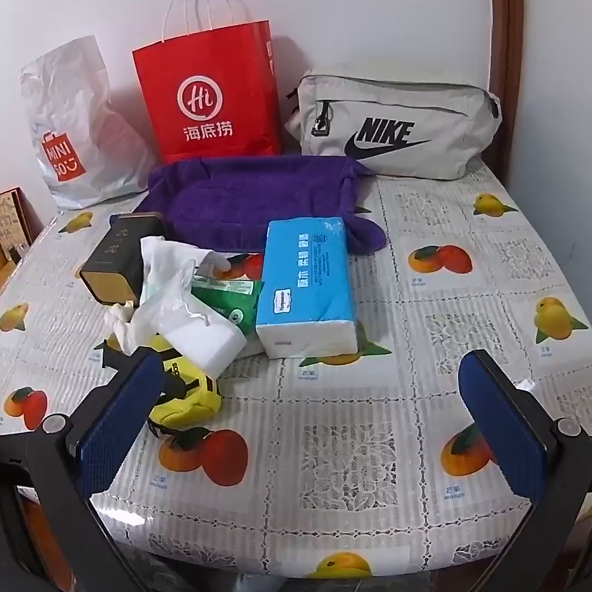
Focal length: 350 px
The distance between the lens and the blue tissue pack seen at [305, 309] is 302 mm.
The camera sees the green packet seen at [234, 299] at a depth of 339 mm.
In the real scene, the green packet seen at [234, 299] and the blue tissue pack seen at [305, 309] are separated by 81 mm, point to point.
